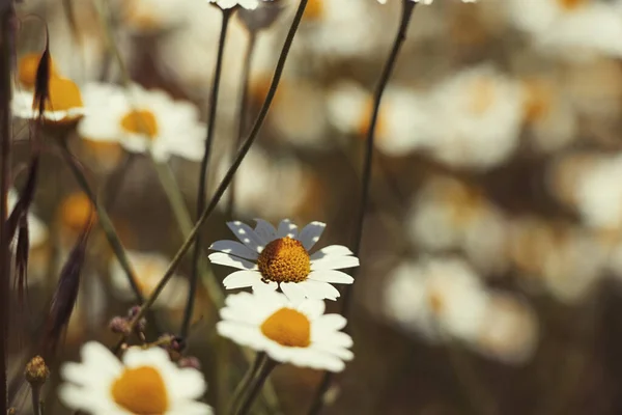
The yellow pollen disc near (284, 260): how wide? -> approx. 1.1 centimeters
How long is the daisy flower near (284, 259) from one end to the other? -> approx. 3.0 centimeters
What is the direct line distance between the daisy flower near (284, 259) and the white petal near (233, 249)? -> approx. 1.1 centimeters
